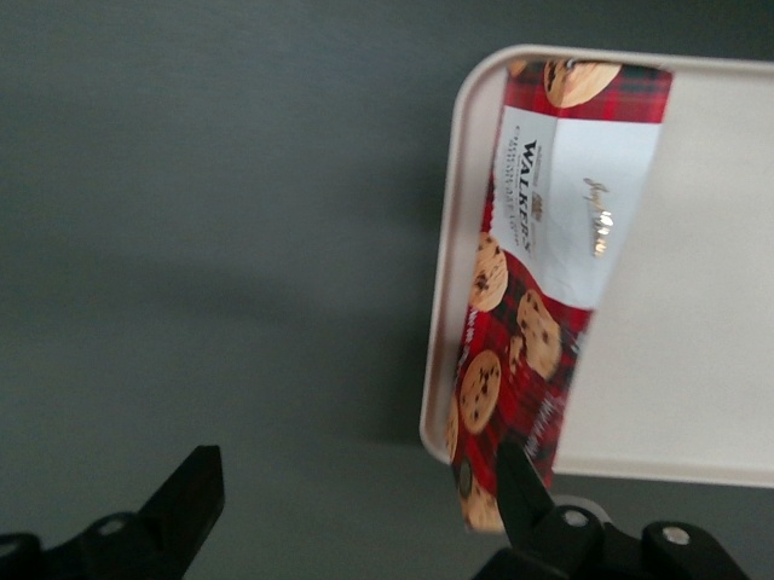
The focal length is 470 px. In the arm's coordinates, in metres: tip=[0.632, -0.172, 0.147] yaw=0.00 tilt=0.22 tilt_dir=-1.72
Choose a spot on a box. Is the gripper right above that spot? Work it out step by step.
Box: pixel (532, 290)
Spot straight below the gripper: (376, 294)
Gap right in the image ≈ 0.077 m
Gap up in the image ≈ 0.029 m
Image right, in the arm's axes = (cos(yaw), sin(yaw)) = (cos(0.00), sin(0.00)) = (1.000, 0.000)
Image up, in the arm's axes = (-sin(yaw), cos(yaw)) = (0.000, 1.000)
Move = gap right · image right + gap up · image up = 0.077 · (1.000, 0.000) + 0.029 · (0.000, 1.000) = (0.077, 0.029) m
Target = tip + move = (0.632, -0.172) + (0.077, 0.029) = (0.709, -0.143) m
Distance to move = √(0.077² + 0.029²) = 0.082 m
Lined up (within 0.02 m)? 0.082 ≥ 0.02, so no
